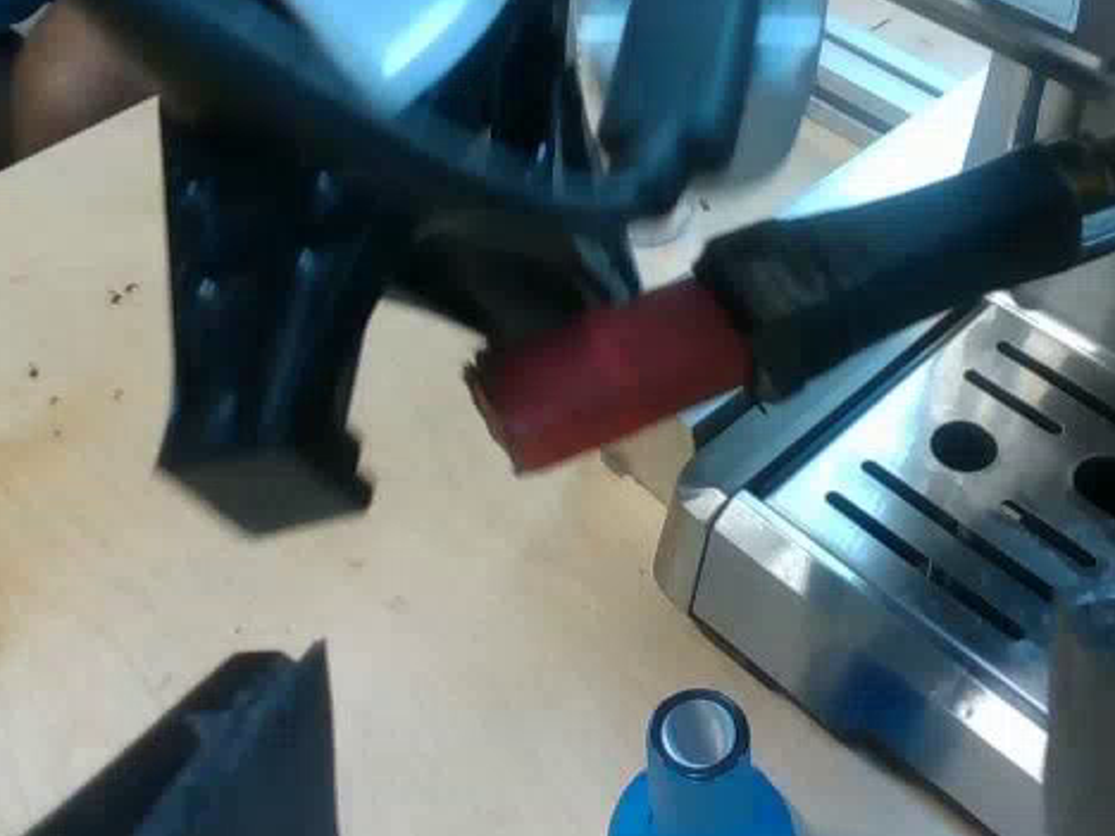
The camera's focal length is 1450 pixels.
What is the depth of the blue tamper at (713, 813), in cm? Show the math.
Physical size ~ 4.8 cm
Edge pixels: (613, 813), (792, 813)
Apparent size = 792 - 613 = 179 px
Depth = focal length * physical size / apparent size = 1450 * 4.8 / 179 = 38.9 cm
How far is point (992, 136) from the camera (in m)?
0.432
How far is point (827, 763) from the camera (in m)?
0.415
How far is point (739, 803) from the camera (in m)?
0.358
